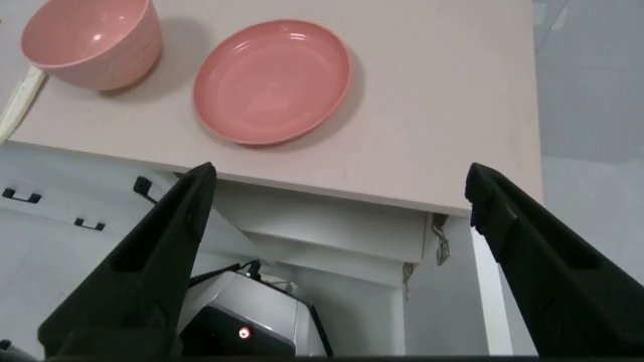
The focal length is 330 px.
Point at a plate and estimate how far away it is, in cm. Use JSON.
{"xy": [273, 80], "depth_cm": 36.2}
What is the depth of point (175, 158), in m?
0.336
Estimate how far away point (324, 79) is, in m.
0.346
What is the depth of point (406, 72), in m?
0.339
